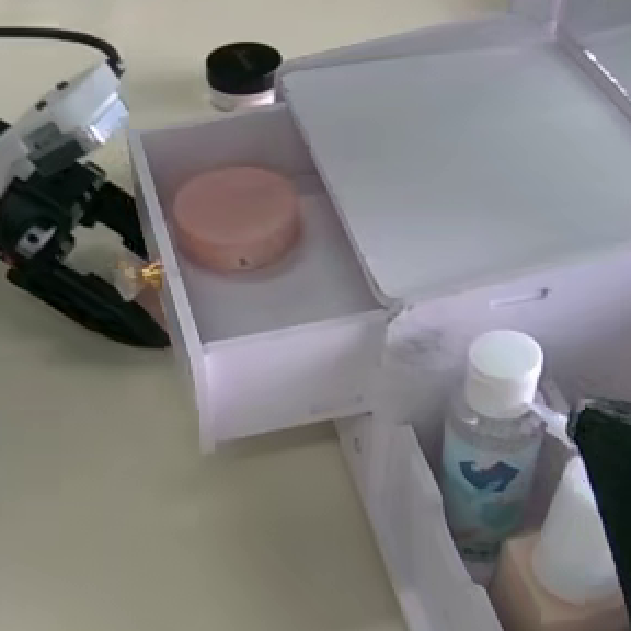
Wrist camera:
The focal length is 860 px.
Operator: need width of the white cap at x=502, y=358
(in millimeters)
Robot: About 22 millimeters
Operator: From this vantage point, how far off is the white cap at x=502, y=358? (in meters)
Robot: About 0.268 meters
